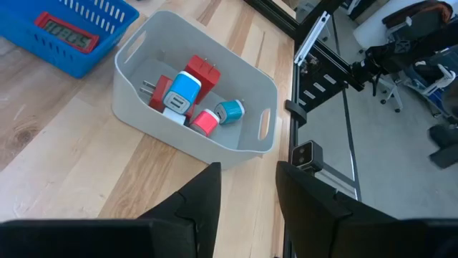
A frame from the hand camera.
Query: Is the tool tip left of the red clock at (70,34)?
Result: No.
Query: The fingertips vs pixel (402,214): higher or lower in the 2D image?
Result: The fingertips are higher in the 2D image.
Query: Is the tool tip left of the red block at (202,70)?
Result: No.
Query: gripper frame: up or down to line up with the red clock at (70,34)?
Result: Go up.
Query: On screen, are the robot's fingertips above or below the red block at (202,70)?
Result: In the photo, the robot's fingertips are below the red block at (202,70).
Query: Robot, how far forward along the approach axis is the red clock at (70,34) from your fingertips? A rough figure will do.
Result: Around 21 cm forward.
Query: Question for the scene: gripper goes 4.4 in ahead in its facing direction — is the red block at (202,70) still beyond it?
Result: Yes.
